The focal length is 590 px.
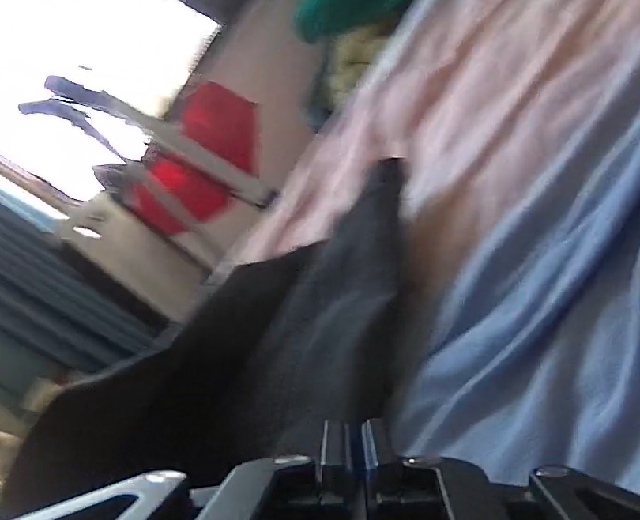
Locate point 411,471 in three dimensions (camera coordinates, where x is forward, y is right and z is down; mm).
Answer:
(95, 15, 36)

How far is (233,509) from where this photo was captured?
7.7 cm

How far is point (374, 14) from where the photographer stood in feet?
4.419

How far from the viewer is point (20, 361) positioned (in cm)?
193.2

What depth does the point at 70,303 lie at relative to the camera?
196.5 centimetres

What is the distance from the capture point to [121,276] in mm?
1227

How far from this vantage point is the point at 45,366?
194.5 centimetres

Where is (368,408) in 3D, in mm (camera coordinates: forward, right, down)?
(240, 20, 62)

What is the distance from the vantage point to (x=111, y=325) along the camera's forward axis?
1.968m

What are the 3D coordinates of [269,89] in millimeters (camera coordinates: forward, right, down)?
(1763, -157, -526)

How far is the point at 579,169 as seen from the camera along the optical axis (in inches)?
8.88

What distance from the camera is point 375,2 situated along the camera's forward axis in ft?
4.421
